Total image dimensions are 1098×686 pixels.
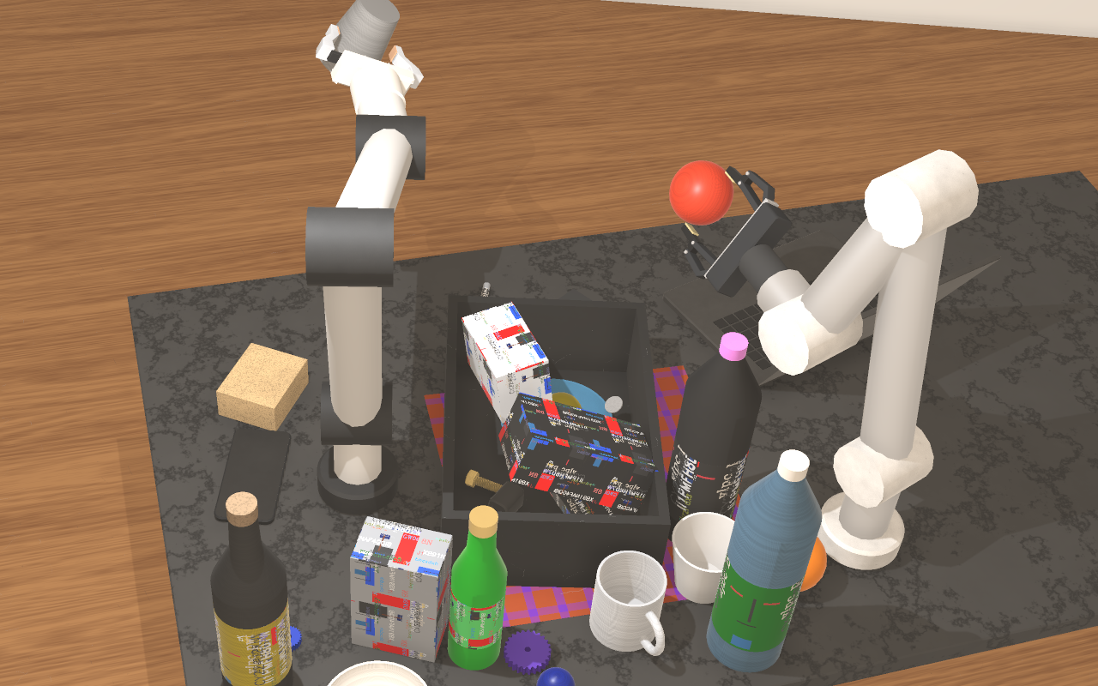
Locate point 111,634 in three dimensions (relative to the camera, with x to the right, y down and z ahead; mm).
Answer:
(-757, 504, 2590)

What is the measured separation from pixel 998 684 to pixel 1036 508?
0.85 m

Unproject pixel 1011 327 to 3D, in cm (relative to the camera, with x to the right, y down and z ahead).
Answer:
(67.6, -2.2, 218.5)

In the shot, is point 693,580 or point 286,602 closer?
point 286,602

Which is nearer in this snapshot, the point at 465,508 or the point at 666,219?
the point at 465,508

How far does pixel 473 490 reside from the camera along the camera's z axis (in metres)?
1.87

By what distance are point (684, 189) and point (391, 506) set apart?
1.739 feet

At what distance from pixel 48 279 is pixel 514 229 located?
41.02 inches

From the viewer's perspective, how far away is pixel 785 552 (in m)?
1.56

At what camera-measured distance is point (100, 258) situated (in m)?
3.30

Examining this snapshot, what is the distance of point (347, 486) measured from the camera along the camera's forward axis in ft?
5.96

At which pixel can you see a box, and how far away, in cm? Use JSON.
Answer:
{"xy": [505, 357], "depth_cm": 181.2}

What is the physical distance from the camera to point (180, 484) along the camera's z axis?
1.85 metres

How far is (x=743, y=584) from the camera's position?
1614mm

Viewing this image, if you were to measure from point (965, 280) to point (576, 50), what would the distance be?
7.200ft

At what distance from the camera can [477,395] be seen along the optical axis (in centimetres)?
199.3

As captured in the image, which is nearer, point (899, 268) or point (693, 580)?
point (899, 268)

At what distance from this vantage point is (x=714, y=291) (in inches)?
85.63
